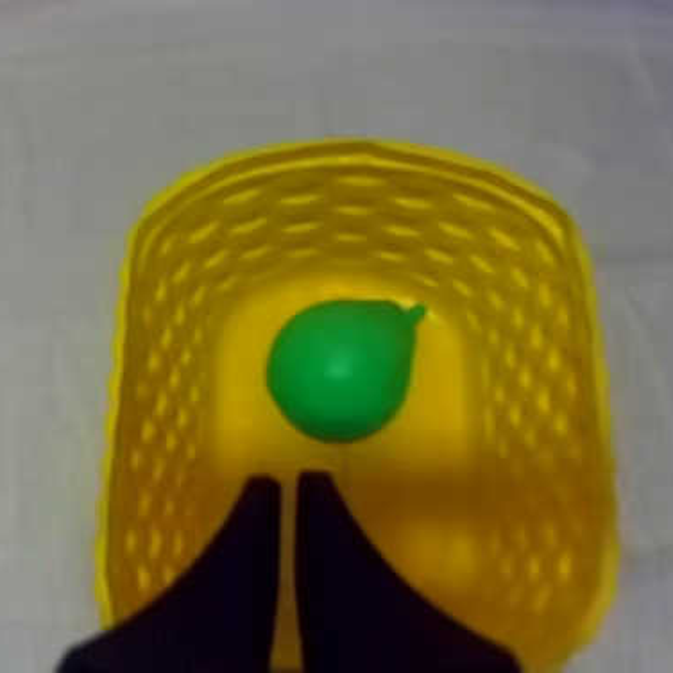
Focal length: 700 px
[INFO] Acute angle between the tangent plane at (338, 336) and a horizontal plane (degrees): 10
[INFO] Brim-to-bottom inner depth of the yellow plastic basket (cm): 10.0
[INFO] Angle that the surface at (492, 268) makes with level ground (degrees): 77
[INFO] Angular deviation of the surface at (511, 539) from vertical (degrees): 15
